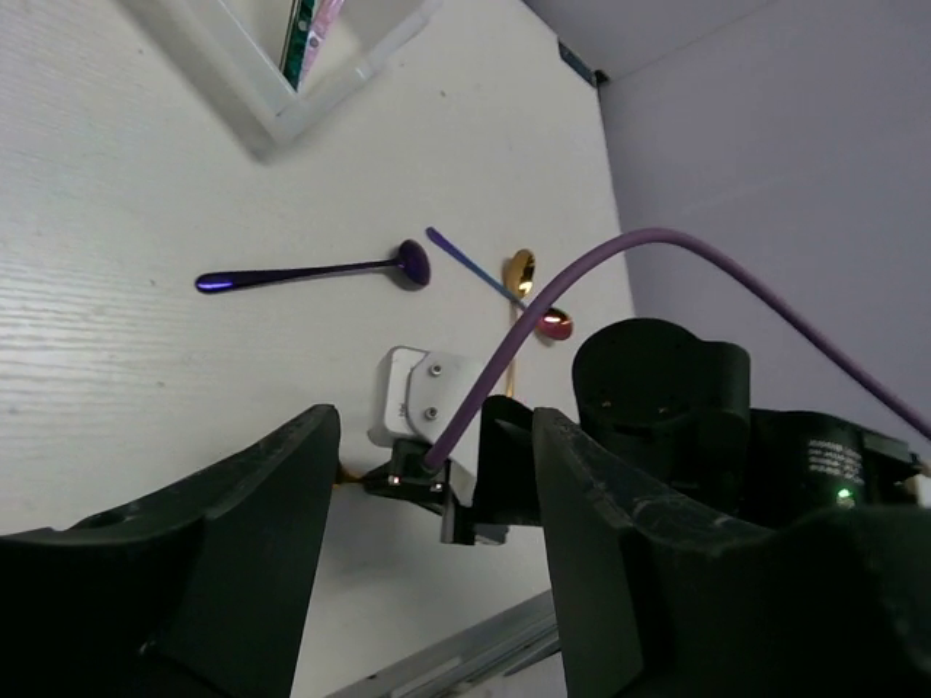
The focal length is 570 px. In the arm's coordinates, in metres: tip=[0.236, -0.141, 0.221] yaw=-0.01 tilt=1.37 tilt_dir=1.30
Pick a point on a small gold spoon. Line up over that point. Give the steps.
Small gold spoon: pixel (518, 269)
Where the gripper would land: (106, 482)
Gap right in the image ≈ 0.321 m
Gap up in the image ≈ 0.242 m
Image right, in the arm's axes = (cos(yaw), sin(yaw)) = (cos(-0.01), sin(-0.01)) = (1.000, -0.010)
Image up, in the arm's axes = (-sin(yaw), cos(yaw)) = (0.010, 1.000)
Move = gap right * image right + gap up * image up = 0.321 * (1.000, -0.010) + 0.242 * (0.010, 1.000) = (0.323, 0.239) m
Goal = tip + move = (0.236, -0.141) + (0.323, 0.239) = (0.559, 0.098) m
Length of the move = sqrt(0.323^2 + 0.239^2) = 0.402 m
Lined up to begin with (within 0.02 m)? 0.402 >= 0.02, so no
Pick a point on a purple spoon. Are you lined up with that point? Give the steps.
Purple spoon: pixel (313, 272)
Where the gripper would land: (106, 482)
Gap right in the image ≈ 0.097 m
Gap up in the image ≈ 0.150 m
Image right, in the arm's axes = (cos(yaw), sin(yaw)) = (cos(-0.01), sin(-0.01)) = (1.000, -0.010)
Image up, in the arm's axes = (-sin(yaw), cos(yaw)) = (0.010, 1.000)
Move = gap right * image right + gap up * image up = 0.097 * (1.000, -0.010) + 0.150 * (0.010, 1.000) = (0.099, 0.149) m
Goal = tip + move = (0.236, -0.141) + (0.099, 0.149) = (0.335, 0.008) m
Length of the move = sqrt(0.099^2 + 0.149^2) = 0.179 m
Lined up (within 0.02 m)? 0.179 >= 0.02, so no
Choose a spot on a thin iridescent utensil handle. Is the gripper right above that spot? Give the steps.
Thin iridescent utensil handle: pixel (463, 259)
Where the gripper would land: (106, 482)
Gap right in the image ≈ 0.254 m
Gap up in the image ≈ 0.230 m
Image right, in the arm's axes = (cos(yaw), sin(yaw)) = (cos(-0.01), sin(-0.01)) = (1.000, -0.010)
Image up, in the arm's axes = (-sin(yaw), cos(yaw)) = (0.010, 1.000)
Move = gap right * image right + gap up * image up = 0.254 * (1.000, -0.010) + 0.230 * (0.010, 1.000) = (0.256, 0.227) m
Goal = tip + move = (0.236, -0.141) + (0.256, 0.227) = (0.492, 0.086) m
Length of the move = sqrt(0.256^2 + 0.227^2) = 0.342 m
Lined up (within 0.02 m)? 0.342 >= 0.02, so no
